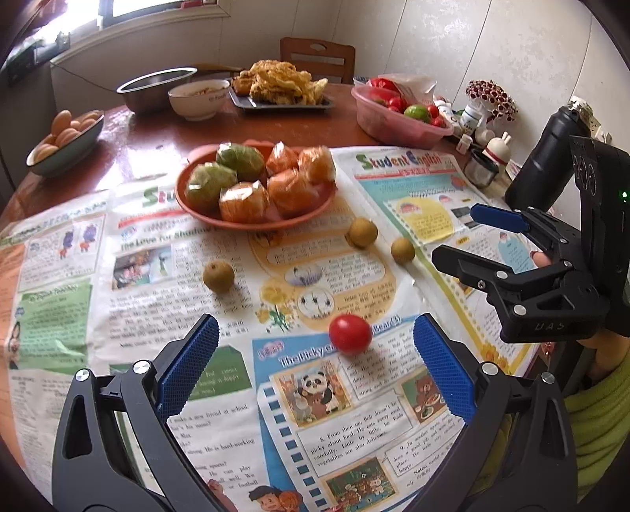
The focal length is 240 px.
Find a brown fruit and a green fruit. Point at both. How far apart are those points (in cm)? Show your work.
Brown fruit: at (217, 276), depth ≈ 16.0 cm
Green fruit: at (418, 111), depth ≈ 33.9 cm
Difference in the image plane ≈ 35.7 cm
Depth difference = 33.9 - 16.0 = 17.9 cm
Total distance = sqrt(difference in the image plane^2 + depth difference^2) = sqrt(35.7^2 + 17.9^2) = 39.9 cm
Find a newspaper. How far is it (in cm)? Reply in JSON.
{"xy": [287, 423], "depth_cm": 12.3}
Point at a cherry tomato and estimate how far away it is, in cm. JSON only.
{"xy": [349, 331], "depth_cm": 14.8}
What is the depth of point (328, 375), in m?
0.15
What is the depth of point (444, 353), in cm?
7.9
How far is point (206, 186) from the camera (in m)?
0.19
